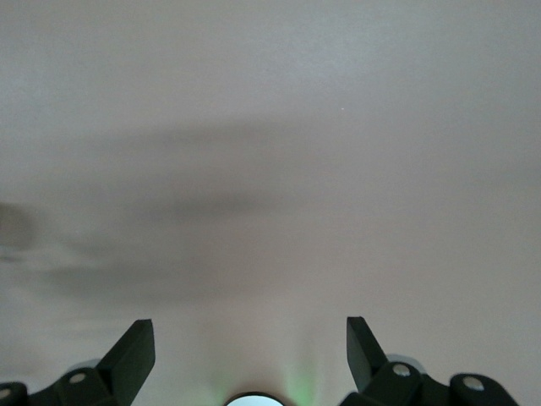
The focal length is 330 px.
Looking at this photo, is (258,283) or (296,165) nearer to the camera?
(296,165)

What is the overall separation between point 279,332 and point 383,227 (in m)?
0.28

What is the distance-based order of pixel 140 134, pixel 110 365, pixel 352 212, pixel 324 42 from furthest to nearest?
pixel 352 212 → pixel 140 134 → pixel 324 42 → pixel 110 365

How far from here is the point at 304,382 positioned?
656 mm

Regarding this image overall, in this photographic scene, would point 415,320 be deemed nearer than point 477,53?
No

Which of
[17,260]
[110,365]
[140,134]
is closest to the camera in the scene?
[110,365]

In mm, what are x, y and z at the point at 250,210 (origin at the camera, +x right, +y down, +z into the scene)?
(-35, 9, 529)

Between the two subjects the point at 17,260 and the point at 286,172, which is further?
the point at 17,260

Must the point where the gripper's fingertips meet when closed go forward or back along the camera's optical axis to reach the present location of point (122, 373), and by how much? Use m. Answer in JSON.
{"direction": "back", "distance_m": 0.045}

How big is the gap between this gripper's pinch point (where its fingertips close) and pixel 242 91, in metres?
0.38

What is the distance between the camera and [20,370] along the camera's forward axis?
0.65 metres

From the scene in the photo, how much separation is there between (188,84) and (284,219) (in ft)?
0.82

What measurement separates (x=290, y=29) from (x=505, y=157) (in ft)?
1.23

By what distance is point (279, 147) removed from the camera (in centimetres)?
49.4

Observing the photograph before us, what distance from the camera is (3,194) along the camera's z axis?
52.4 cm

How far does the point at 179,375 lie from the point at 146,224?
333 millimetres

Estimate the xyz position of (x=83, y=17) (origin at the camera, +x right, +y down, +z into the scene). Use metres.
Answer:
(-0.255, -0.252, 0.437)

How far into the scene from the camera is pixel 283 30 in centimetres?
43.9

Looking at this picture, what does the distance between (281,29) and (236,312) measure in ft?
1.54

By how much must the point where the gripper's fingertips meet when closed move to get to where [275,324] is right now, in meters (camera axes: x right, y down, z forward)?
(0.015, 0.163, 0.443)

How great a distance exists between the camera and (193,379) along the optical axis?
657mm

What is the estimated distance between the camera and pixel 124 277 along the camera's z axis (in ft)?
1.89

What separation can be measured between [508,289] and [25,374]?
3.089ft

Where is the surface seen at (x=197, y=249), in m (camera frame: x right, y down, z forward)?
(-0.128, 0.077, 0.555)

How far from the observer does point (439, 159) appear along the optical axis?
1.631 ft

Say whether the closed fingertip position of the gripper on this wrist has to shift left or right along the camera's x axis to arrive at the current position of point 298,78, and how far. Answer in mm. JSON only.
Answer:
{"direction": "right", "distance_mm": 48}

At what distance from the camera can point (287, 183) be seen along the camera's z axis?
1.685 ft
